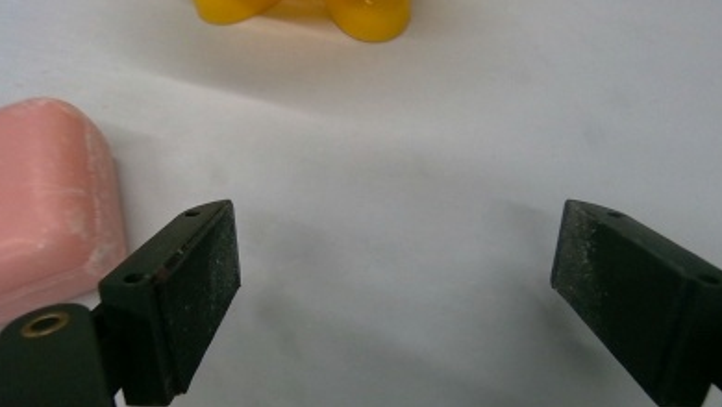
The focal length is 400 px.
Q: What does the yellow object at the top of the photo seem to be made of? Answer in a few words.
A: Smooth, shiny plastic or rubber
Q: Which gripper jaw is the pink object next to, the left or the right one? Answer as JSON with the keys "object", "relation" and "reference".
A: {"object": "pink object", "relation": "next to", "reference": "left gripper jaw"}
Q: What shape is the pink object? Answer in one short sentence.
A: It is a block with rounded corners and edges.
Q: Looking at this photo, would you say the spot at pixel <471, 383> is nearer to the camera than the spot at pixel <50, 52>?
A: yes
